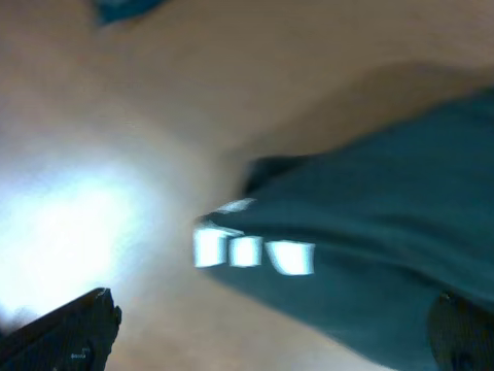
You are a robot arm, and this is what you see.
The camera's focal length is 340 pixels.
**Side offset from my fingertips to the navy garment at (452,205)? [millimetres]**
Right 114mm

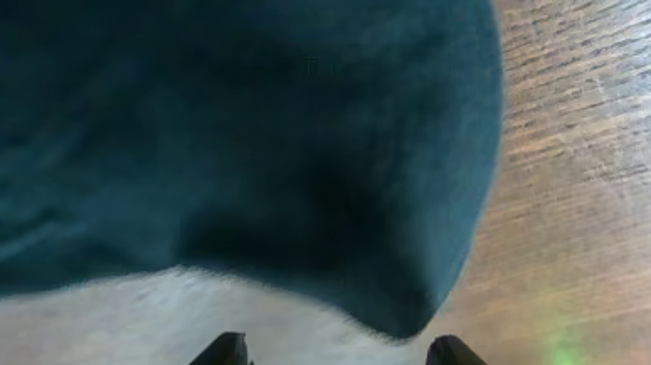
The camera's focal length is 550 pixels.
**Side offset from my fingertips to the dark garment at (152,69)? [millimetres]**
Left 36mm

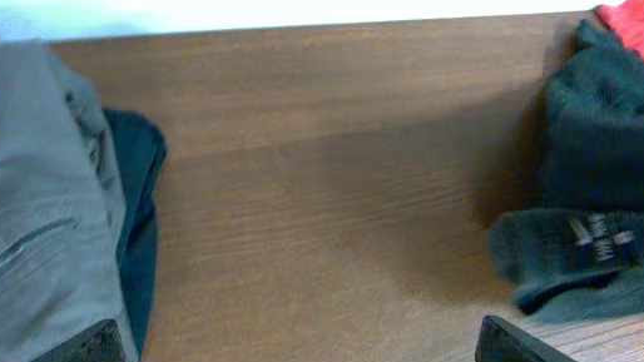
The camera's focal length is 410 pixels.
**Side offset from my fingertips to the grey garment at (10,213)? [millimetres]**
Left 176mm

